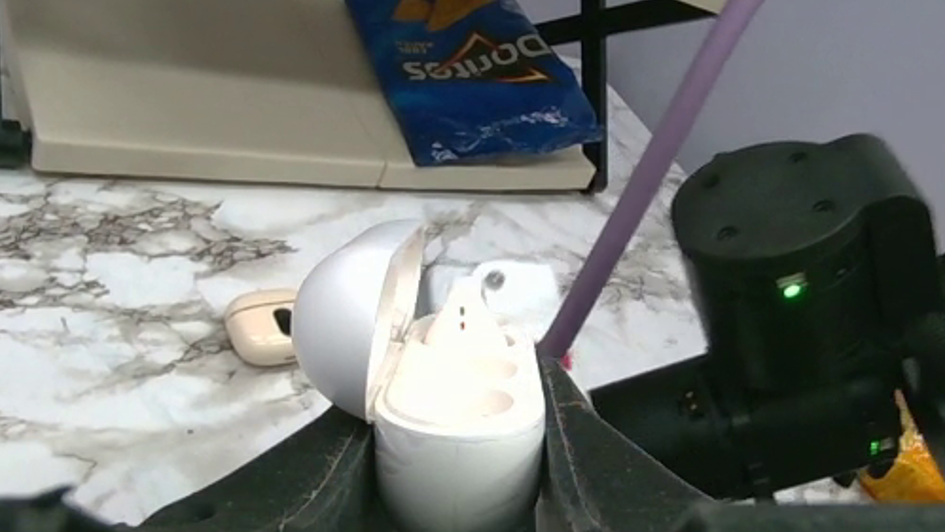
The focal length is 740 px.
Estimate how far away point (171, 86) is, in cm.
49.8
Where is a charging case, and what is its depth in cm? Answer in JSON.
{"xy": [455, 415], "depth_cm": 9.8}
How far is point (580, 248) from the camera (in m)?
0.67
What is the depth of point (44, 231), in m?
0.40
